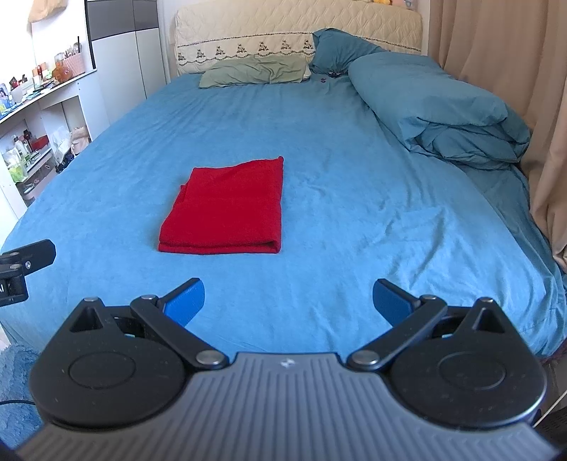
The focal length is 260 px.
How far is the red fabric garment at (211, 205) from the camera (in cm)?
54.2
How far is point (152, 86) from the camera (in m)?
1.574
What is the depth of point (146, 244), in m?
0.461
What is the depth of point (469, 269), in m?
0.410
